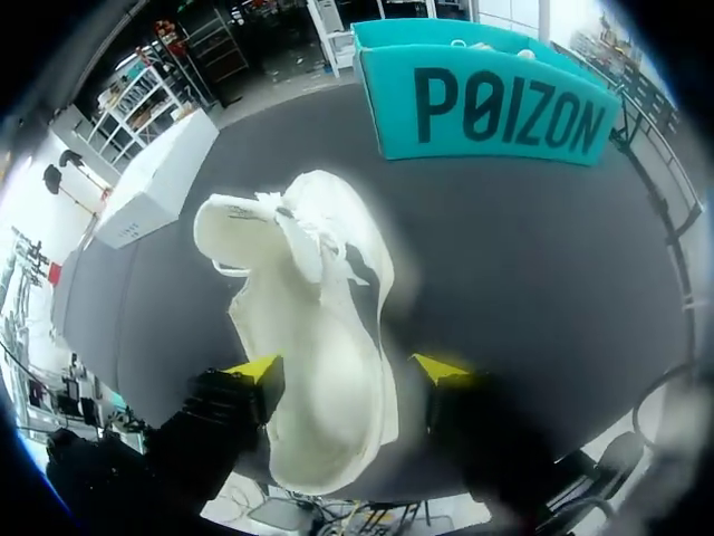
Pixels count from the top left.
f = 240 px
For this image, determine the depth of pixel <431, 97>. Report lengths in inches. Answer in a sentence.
The depth of pixel <431, 97> is 7.6 inches.
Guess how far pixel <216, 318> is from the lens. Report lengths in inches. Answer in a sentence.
Relative to the camera, pixel <216, 318> sits at a depth of 10.4 inches.
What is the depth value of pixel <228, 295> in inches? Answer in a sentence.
Along the camera's viewing axis, pixel <228, 295> is 10.7 inches out.
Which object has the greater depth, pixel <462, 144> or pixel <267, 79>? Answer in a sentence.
Comparing pixel <462, 144> with pixel <267, 79>, the object at greater depth is pixel <267, 79>.
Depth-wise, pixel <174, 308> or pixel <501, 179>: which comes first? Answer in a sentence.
Between pixel <174, 308> and pixel <501, 179>, the one closer to the camera is pixel <501, 179>.
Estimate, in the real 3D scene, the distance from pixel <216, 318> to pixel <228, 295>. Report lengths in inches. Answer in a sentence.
From pixel <216, 318> to pixel <228, 295> it is 1.4 inches.
